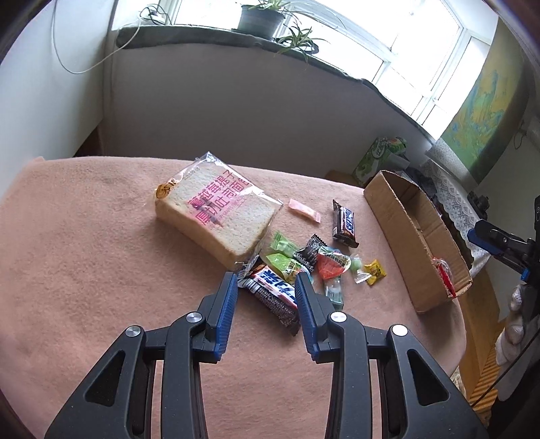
Q: How far back from the lens is pixel (x=125, y=183)?
A. 10.6 cm
B. 20.6 cm
A: B
Q: How far back from the lens is pixel (x=201, y=250)?
A. 19.4 cm
B. 12.1 cm
C. 4.7 cm
D. 7.5 cm
A: A
Q: How far back from the lens is pixel (x=366, y=269)?
A. 2.8 cm
B. 5.7 cm
C. 24.5 cm
D. 11.8 cm
A: C
Q: How far back from the lens is pixel (x=427, y=225)?
A. 51.1 cm
B. 35.7 cm
A: B
